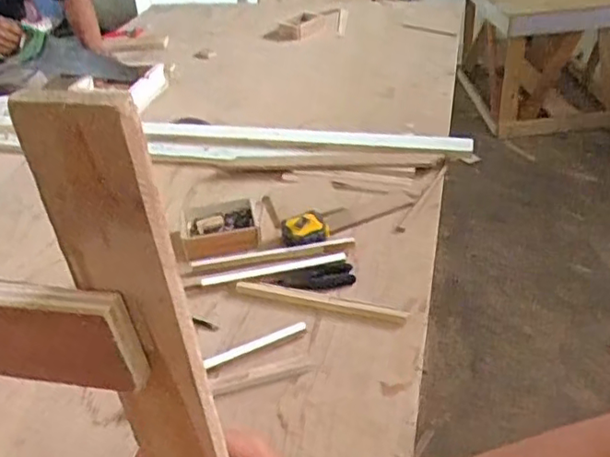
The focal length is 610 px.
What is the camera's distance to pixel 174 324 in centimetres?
27.8

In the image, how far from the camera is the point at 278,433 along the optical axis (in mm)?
805

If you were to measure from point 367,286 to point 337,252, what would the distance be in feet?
0.298

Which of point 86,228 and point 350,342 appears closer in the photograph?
point 86,228

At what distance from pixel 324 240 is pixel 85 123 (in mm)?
876

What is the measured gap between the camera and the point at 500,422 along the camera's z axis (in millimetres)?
1744

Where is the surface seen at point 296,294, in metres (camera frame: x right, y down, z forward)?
(-0.014, 0.107, 0.991)

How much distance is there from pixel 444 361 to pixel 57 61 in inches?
55.88

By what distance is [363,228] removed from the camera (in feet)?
3.637

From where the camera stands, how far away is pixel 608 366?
1.709 m

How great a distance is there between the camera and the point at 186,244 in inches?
43.31

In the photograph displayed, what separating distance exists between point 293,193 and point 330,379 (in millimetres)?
478

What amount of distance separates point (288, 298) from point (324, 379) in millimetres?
168

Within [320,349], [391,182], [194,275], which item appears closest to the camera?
[320,349]

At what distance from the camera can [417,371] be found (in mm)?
869

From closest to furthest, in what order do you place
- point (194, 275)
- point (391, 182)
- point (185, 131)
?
point (194, 275)
point (391, 182)
point (185, 131)

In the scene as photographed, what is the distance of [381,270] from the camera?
1.038 m

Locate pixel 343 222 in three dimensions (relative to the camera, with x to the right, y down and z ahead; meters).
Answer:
(0.073, -0.011, 1.175)

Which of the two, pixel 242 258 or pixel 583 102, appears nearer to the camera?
pixel 242 258

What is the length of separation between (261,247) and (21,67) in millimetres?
1146

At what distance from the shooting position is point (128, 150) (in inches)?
8.90

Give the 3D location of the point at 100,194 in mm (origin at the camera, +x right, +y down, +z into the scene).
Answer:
(-81, -13, 244)

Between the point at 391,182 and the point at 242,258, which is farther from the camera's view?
the point at 391,182
